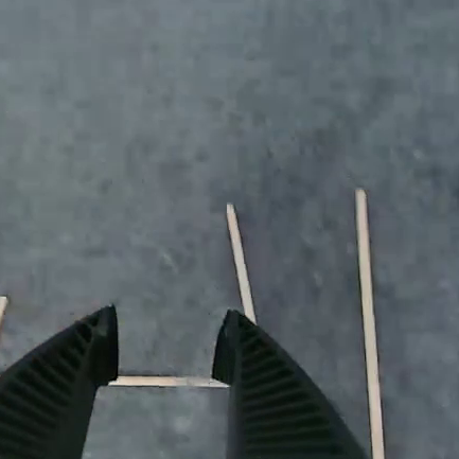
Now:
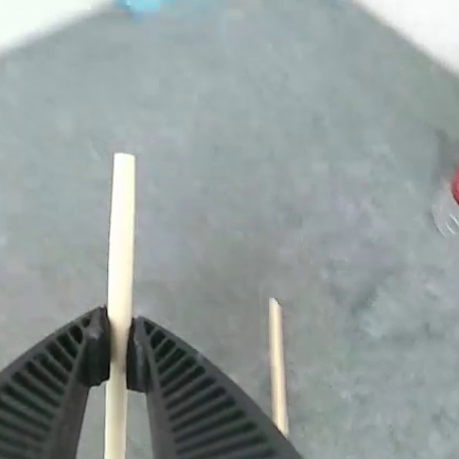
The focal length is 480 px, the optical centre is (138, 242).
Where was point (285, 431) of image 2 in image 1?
[380, 326]
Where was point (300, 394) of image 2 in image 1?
[394, 287]
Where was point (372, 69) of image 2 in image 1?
out of view
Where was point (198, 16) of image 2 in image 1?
out of view
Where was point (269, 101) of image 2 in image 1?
out of view
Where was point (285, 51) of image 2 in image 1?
out of view
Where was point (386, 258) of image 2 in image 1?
out of view
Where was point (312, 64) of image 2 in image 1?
out of view
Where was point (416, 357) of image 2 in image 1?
out of view
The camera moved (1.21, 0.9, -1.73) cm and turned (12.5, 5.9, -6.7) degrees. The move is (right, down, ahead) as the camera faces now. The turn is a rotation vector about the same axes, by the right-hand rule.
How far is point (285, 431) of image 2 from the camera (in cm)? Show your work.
In image 1: (380, 326)
Lens distortion: small
Without the rotation = (380, 326) rotated by (-12.5, -5.9, 6.7) degrees = (317, 460)
Shift in x = 317 - 285 = 32 px
Pixels from centre = 317 - 138 = 179 px
Depth = (focal length * move right - pixels from centre * move ahead) / shift = (480 * 1.21 - 179 * (-1.73)) / 32 = (580.8 - (-309.67)) / 32 = 890.47 / 32 = 27.8 cm
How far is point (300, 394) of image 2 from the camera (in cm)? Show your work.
In image 1: (394, 287)
Lens distortion: small
Without the rotation = (394, 287) rotated by (-12.5, -5.9, 6.7) degrees = (332, 419)
Shift in x = 332 - 300 = 32 px
Pixels from centre = 332 - 138 = 194 px
Depth = (focal length * move right - pixels from centre * move ahead) / shift = (480 * 1.21 - 194 * (-1.73)) / 32 = (580.8 - (-335.62)) / 32 = 916.42 / 32 = 28.6 cm
